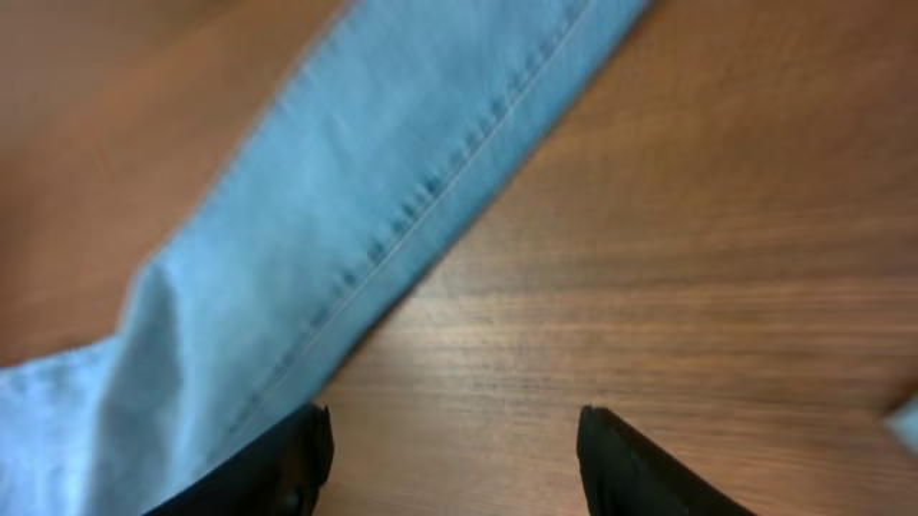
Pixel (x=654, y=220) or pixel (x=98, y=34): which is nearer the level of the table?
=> pixel (x=654, y=220)
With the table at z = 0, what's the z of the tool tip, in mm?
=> 99
